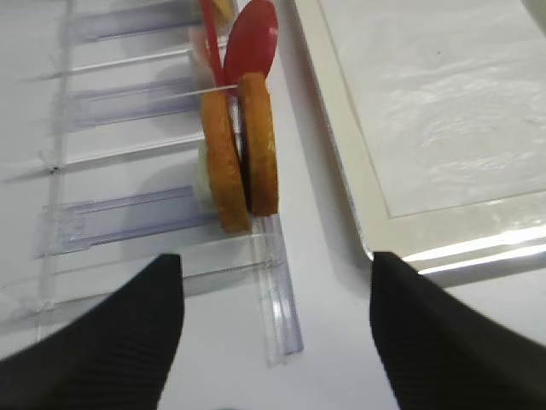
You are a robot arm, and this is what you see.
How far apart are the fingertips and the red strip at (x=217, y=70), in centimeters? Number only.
24.3
